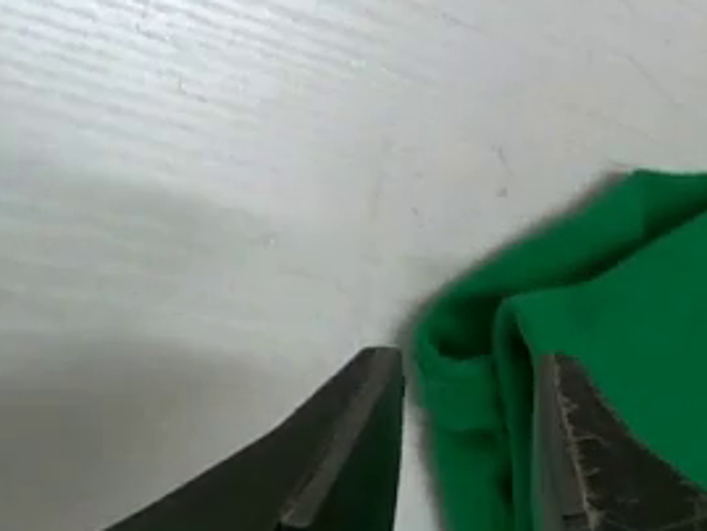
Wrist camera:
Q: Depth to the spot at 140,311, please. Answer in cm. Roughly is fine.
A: approx. 21 centimeters
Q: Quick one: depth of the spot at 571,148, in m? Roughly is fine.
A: approx. 0.25 meters
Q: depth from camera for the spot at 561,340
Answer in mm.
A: approx. 243 millimeters
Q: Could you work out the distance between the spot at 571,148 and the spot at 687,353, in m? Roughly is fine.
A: approx. 0.07 meters
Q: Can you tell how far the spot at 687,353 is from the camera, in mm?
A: approx. 267 millimeters
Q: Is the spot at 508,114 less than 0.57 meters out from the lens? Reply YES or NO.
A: YES
